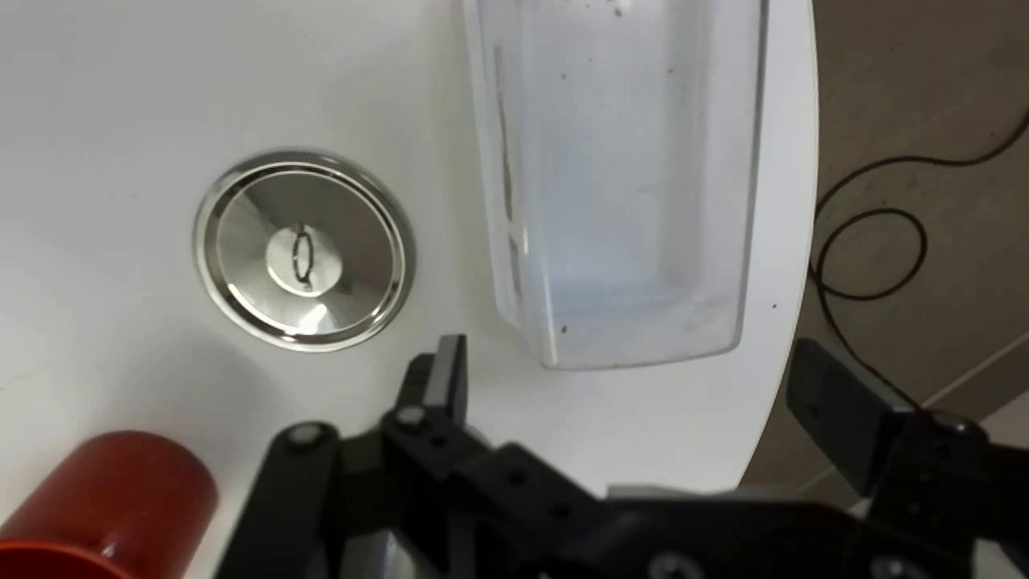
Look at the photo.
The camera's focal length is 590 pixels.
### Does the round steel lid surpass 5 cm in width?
yes

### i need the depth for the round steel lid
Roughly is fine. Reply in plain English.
Close to 27 cm.

